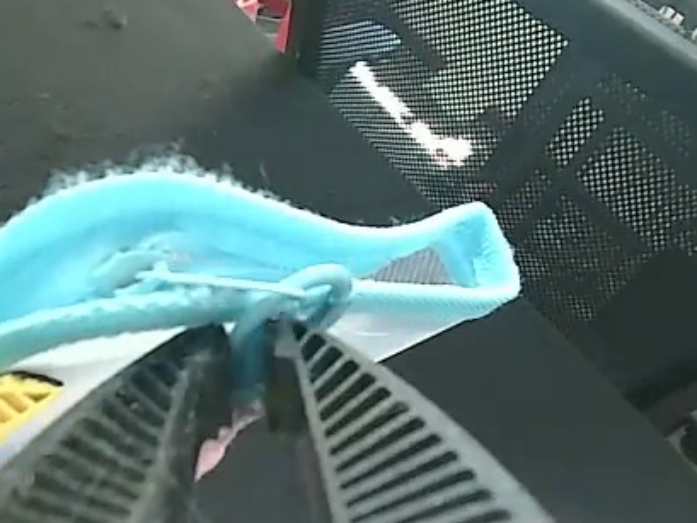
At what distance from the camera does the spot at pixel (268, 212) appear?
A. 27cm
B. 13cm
B
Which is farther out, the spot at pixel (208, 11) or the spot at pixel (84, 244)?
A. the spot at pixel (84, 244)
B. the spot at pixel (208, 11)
B
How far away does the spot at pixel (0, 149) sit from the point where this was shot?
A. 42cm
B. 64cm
A
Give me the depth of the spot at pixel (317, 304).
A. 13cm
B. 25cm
A
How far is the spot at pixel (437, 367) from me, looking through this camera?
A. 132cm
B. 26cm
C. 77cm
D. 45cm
D
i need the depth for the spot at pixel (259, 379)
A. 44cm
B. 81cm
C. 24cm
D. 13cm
D
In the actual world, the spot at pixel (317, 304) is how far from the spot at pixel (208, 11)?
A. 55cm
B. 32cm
A
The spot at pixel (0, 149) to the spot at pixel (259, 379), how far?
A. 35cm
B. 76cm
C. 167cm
A
